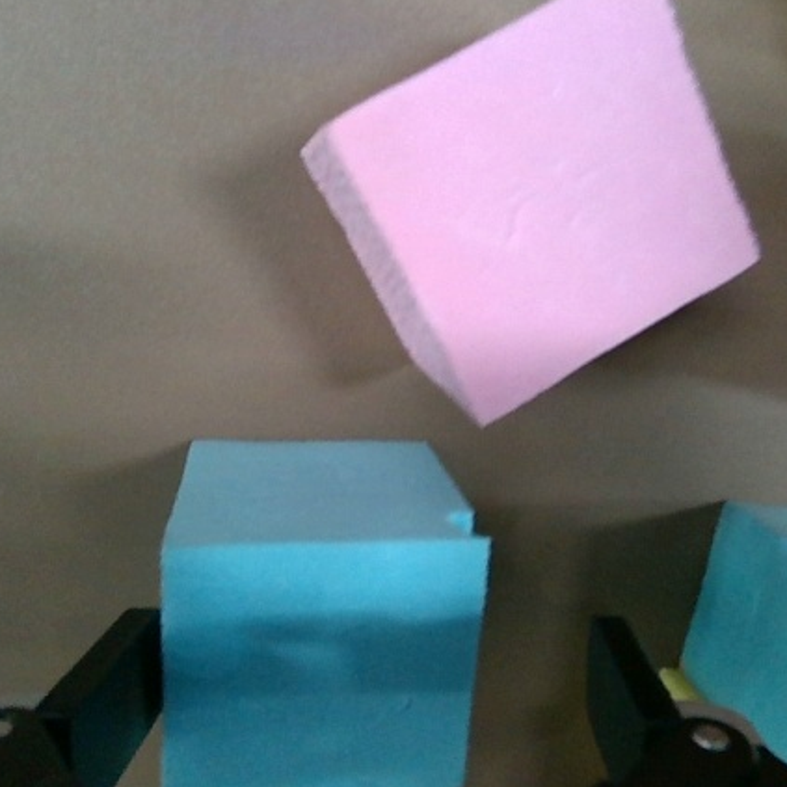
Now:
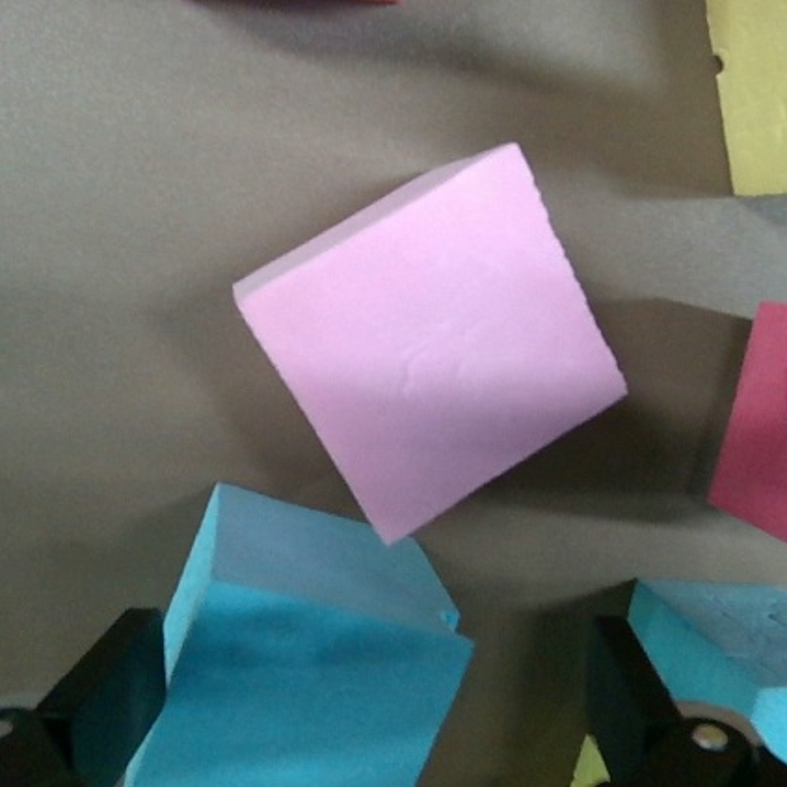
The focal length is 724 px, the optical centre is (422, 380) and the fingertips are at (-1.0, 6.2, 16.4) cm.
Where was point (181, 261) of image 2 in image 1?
[243, 122]
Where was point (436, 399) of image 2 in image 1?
[544, 254]
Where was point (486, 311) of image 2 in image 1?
[606, 153]
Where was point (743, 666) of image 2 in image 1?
out of view
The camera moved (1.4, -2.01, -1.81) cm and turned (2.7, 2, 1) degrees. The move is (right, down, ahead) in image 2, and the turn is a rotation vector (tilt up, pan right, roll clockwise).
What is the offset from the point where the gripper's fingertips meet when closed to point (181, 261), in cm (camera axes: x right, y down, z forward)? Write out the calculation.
Same point in image 1: (243, 122)
Lens distortion: small
With the camera's turn undone = (243, 122) rotated by (-2.7, -2, -1) degrees = (215, 161)
Parallax in y = 161 - 261 = -100 px
Pixels from centre = 161 - 380 = -219 px
Depth = (focal length × move down - pixels from centre × move ahead) / parallax = (724 × (-2.01) - (-219) × (-1.81)) / (-100) = (-1455.24 - 396.39) / (-100) = -1851.63 / (-100) = 18.5 cm
Right of the camera = (x - centre x) × depth / focal length = (181 - 422) × 18.5 / 724 = -6.2 cm
Down from the camera = (y - centre y) × depth / focal length = (261 - 380) × 18.5 / 724 = -3.0 cm
Offset = (right, down, depth) - fingertips = (-6.2, -3.0, 18.5) - (-1.0, 6.2, 16.4) = (-5.2, -9.2, 2.1) cm
Between the fingers? no
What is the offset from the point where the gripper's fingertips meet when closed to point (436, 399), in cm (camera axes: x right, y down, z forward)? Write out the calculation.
Same point in image 1: (544, 254)
Lens distortion: small
With the camera's turn undone = (544, 254) rotated by (-2.7, -2, -1) degrees = (515, 288)
Parallax in y = 288 - 399 = -111 px
Pixels from centre = 288 - 380 = -92 px
Depth = (focal length × move down - pixels from centre × move ahead) / parallax = (724 × (-2.01) - (-92) × (-1.81)) / (-111) = (-1455.24 - 166.52) / (-111) = -1621.76 / (-111) = 14.6 cm
Right of the camera = (x - centre x) × depth / focal length = (436 - 422) × 14.6 / 724 = 0.3 cm
Down from the camera = (y - centre y) × depth / focal length = (399 - 380) × 14.6 / 724 = 0.4 cm
Offset = (right, down, depth) - fingertips = (0.3, 0.4, 14.6) - (-1.0, 6.2, 16.4) = (1.3, -5.8, -1.8) cm
Between the fingers? no
